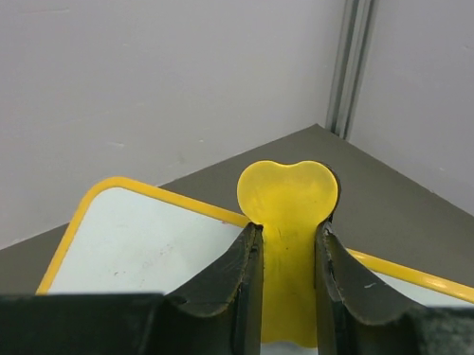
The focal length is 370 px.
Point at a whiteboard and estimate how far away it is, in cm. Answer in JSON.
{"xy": [140, 239], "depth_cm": 17.4}
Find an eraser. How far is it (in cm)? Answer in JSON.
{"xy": [287, 197], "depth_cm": 13.1}
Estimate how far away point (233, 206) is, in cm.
39.7
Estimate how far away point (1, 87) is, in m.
0.272
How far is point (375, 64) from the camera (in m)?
0.488
